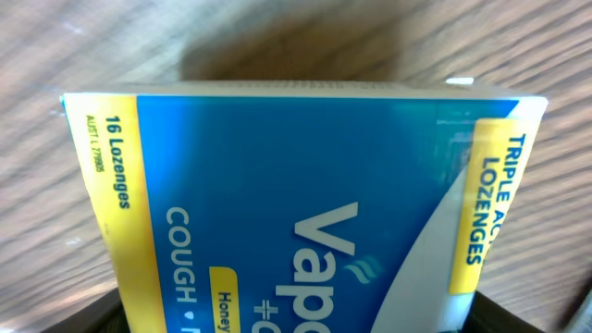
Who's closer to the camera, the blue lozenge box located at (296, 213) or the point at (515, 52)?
the blue lozenge box located at (296, 213)
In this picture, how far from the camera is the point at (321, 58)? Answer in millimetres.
roughly 95 mm
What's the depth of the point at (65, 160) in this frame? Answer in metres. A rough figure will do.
roughly 0.11 m
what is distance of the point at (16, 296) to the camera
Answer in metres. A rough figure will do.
roughly 0.13 m
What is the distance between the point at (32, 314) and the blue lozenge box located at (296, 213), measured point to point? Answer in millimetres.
roughly 159 mm
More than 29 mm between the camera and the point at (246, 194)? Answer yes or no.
yes
